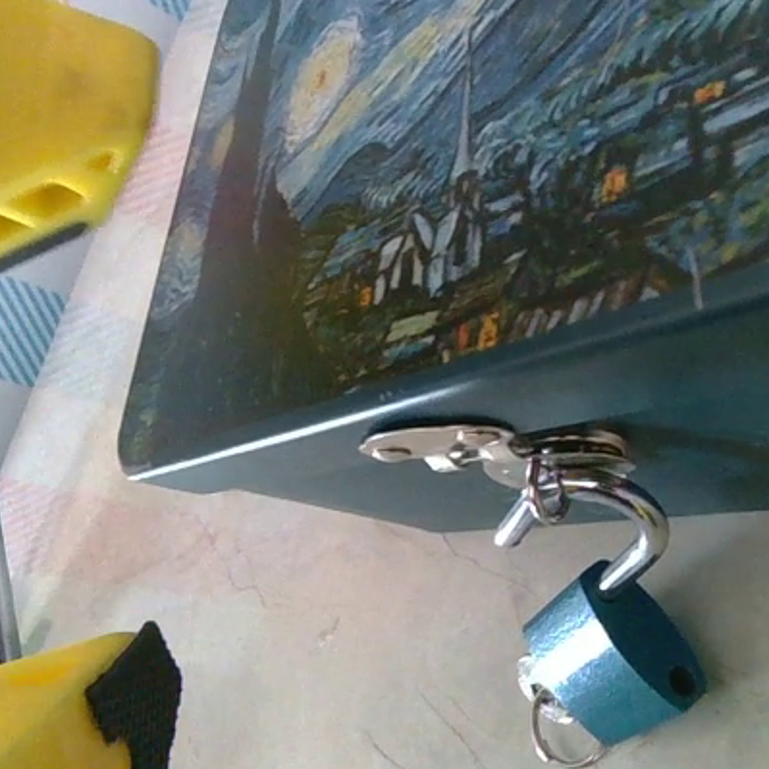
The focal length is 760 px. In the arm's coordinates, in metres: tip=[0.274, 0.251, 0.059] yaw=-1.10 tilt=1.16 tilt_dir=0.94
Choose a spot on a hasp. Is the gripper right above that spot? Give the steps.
Hasp: at (469, 444)
Going straight down, the gripper lands at: (619, 689)
Offset right in the picture ≈ 0.014 m (measured parallel to the ground, though from here the point appears left of the landing spot)
Offset up in the picture ≈ 0.021 m
Picture right, in the arm's axes = (cos(yaw), sin(yaw)) = (cos(-1.10), sin(-1.10)) = (0.454, -0.891)
Picture up, in the arm's axes = (-sin(yaw), cos(yaw)) = (0.891, 0.454)
Move = offset right · picture right + offset up · picture up = 0.014 · (0.454, -0.891) + 0.021 · (0.891, 0.454) = (0.025, -0.003) m
New position = tip + move = (0.274, 0.251) + (0.025, -0.003) = (0.299, 0.248) m
Distance to move = √(0.025² + (-0.003)²) = 0.025 m
Lined up (within 0.02 m)? 0.025 ≥ 0.02, so no
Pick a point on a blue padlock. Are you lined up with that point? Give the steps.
Blue padlock: at (611, 648)
Going straight down, the gripper lands at: (619, 689)
Offset right in the picture ≈ 0.001 m
Offset up in the picture ≈ 0.005 m
Picture right, in the arm's axes = (cos(yaw), sin(yaw)) = (cos(-1.10), sin(-1.10)) = (0.454, -0.891)
Picture up, in the arm's axes = (-sin(yaw), cos(yaw)) = (0.891, 0.454)
Move = offset right · picture right + offset up · picture up = 0.001 · (0.454, -0.891) + 0.005 · (0.891, 0.454) = (0.005, 0.001) m
New position = tip + move = (0.274, 0.251) + (0.005, 0.001) = (0.279, 0.252) m
Distance to move = √(0.005² + 0.001²) = 0.005 m
Lined up (within 0.02 m)? 0.005 < 0.02, so yes
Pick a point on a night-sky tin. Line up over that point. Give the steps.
Night-sky tin: at (662, 153)
Going straight down, the gripper lands at: (619, 689)
Offset right in the picture ≈ 0.049 m
Offset up in the picture ≈ 0.031 m
Picture right, in the arm's axes = (cos(yaw), sin(yaw)) = (cos(-1.10), sin(-1.10)) = (0.454, -0.891)
Picture up, in the arm's axes = (-sin(yaw), cos(yaw)) = (0.891, 0.454)
Move = offset right · picture right + offset up · picture up = 0.049 · (0.454, -0.891) + 0.031 · (0.891, 0.454) = (0.050, -0.030) m
New position = tip + move = (0.274, 0.251) + (0.050, -0.030) = (0.324, 0.221) m
Distance to move = √(0.050² + (-0.030)²) = 0.058 m
Lined up already (within 0.02 m)? 0.058 ≥ 0.02, so no
